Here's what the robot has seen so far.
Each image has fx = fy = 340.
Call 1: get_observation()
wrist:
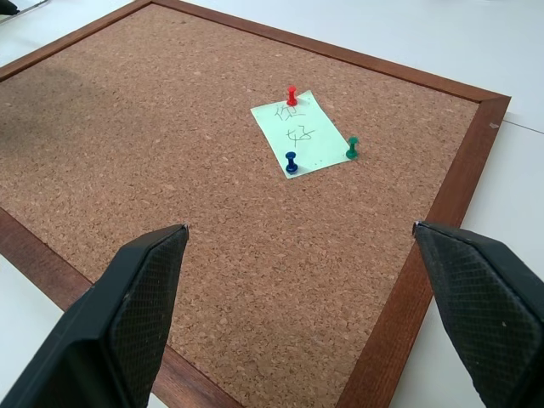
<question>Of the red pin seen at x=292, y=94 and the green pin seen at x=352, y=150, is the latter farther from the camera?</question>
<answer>Nope.</answer>
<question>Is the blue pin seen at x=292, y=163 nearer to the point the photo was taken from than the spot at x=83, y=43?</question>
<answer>Yep.</answer>
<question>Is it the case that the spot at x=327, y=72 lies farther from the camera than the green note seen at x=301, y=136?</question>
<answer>Yep.</answer>
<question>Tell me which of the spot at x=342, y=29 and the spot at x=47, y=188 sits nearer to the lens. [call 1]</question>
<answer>The spot at x=47, y=188.</answer>
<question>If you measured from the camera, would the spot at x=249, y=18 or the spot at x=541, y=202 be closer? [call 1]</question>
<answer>The spot at x=541, y=202.</answer>
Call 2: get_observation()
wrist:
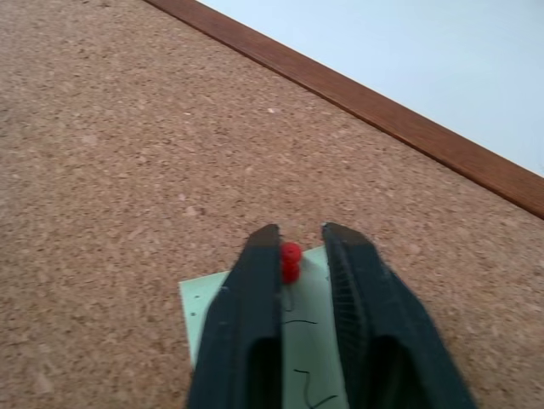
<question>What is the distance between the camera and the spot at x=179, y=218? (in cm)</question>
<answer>Roughly 11.3 cm.</answer>
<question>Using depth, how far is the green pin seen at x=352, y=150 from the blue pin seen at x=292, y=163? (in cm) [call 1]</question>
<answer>Roughly 4.2 cm.</answer>
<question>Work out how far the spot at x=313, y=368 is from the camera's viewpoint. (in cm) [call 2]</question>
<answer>Roughly 9.0 cm.</answer>
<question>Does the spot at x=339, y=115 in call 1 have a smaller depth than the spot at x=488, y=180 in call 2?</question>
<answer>Nope.</answer>
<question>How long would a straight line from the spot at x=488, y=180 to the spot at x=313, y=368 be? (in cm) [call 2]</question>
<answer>Roughly 9.6 cm.</answer>
